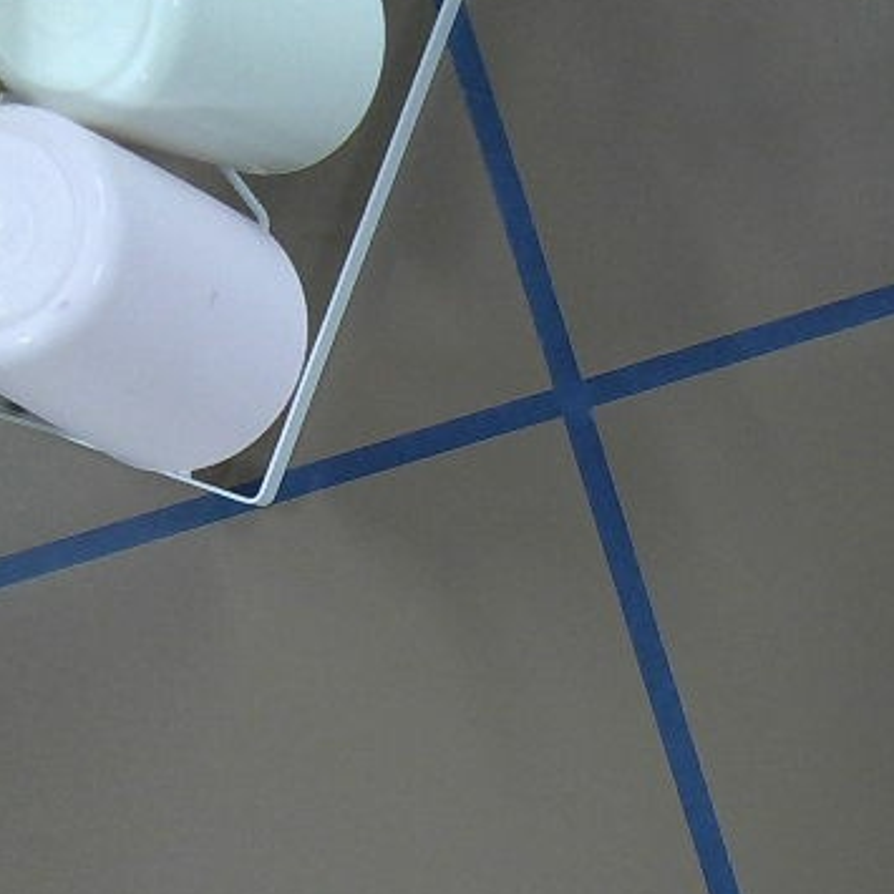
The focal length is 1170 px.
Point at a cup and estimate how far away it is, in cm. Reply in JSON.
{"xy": [56, 265], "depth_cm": 23.6}
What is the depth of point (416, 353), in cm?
39.9
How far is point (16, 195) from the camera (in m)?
0.238
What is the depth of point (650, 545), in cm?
39.6
